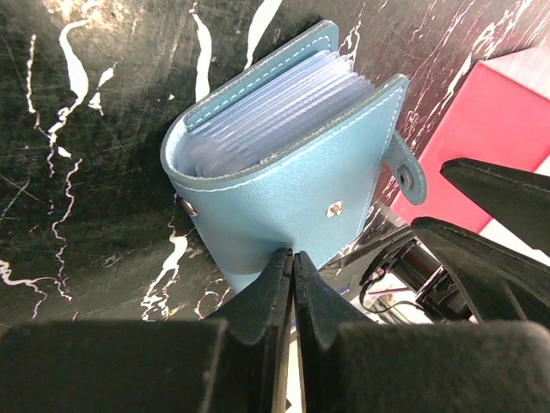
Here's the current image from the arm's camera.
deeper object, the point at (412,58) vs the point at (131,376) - the point at (412,58)
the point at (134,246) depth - 13 cm
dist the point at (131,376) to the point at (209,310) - 18 cm
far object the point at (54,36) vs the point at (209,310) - the point at (209,310)
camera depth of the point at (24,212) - 9 cm
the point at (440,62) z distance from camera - 21 cm
